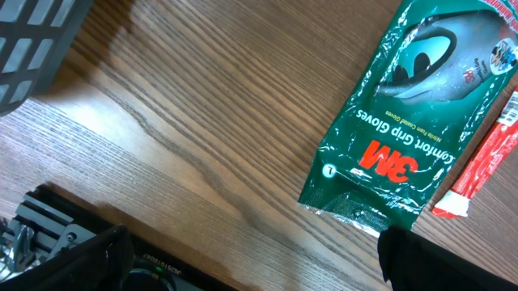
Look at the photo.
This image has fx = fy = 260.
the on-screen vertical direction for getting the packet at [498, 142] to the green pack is up
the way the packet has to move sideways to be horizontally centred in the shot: left.
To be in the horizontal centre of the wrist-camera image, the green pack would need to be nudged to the left.
